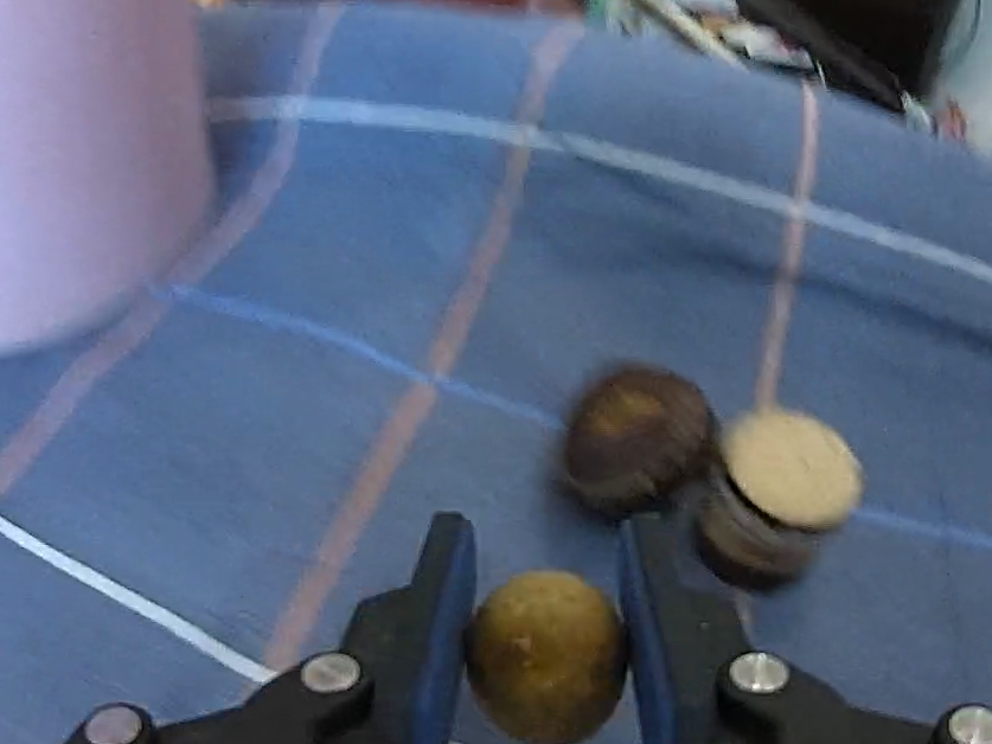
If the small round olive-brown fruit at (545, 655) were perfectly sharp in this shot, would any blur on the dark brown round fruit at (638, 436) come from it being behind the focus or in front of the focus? behind the focus
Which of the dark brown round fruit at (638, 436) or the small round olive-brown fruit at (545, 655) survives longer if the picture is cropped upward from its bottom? the dark brown round fruit
